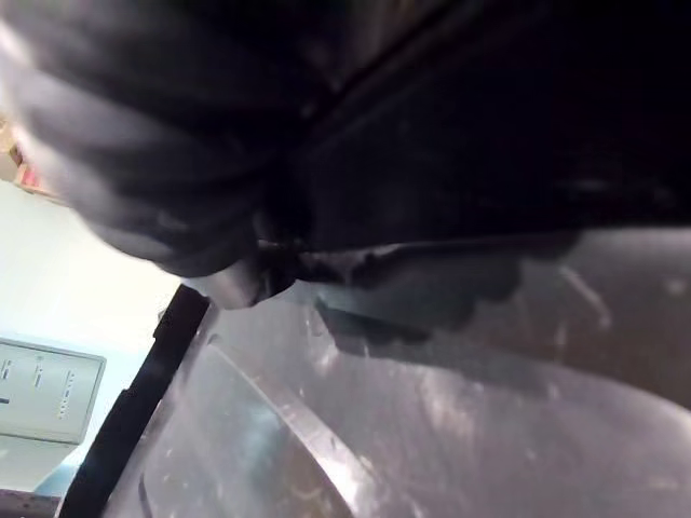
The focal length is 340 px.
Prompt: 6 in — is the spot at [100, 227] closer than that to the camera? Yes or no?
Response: Yes.

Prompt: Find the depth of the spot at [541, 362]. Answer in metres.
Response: Around 0.053 m.

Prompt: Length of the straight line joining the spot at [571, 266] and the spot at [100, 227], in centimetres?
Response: 8.5 cm

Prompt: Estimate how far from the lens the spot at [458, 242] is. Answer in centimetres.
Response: Close to 7.1 cm.

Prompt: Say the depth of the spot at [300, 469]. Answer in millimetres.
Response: Close to 84 mm.

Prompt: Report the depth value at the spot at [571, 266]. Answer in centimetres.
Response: Looks like 5.5 cm.

